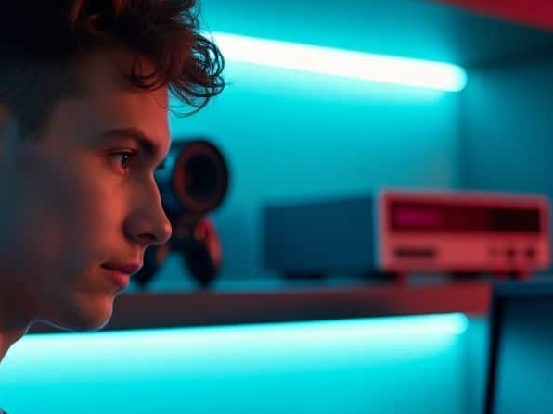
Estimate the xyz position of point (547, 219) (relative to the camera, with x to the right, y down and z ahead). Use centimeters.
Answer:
(46, 2, 211)

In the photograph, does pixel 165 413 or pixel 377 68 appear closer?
pixel 165 413

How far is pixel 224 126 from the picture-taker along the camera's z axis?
2.08 metres

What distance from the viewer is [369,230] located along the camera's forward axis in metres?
1.85

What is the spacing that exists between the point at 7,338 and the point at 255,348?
1.23 meters

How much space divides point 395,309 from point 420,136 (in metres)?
0.76

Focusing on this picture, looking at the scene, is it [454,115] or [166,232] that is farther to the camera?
[454,115]

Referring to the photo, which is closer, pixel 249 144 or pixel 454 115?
pixel 249 144

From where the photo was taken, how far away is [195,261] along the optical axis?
5.53 ft

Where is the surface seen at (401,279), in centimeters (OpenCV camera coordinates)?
(20, 11, 191)

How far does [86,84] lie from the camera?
2.89ft

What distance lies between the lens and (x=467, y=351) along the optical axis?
2524 mm

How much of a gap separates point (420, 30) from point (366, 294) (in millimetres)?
541

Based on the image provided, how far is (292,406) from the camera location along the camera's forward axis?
2164 millimetres

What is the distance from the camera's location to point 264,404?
2114 mm

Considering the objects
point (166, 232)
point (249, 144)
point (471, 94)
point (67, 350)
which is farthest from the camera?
point (471, 94)

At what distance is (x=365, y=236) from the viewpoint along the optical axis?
186cm

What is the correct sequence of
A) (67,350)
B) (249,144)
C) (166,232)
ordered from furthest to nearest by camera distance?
1. (249,144)
2. (67,350)
3. (166,232)

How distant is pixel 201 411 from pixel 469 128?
0.90 m

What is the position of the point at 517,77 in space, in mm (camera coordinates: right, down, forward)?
(470, -254, 2418)

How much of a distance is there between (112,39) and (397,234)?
1032mm

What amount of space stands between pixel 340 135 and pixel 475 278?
0.40 metres

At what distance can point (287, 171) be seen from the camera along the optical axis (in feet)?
7.19
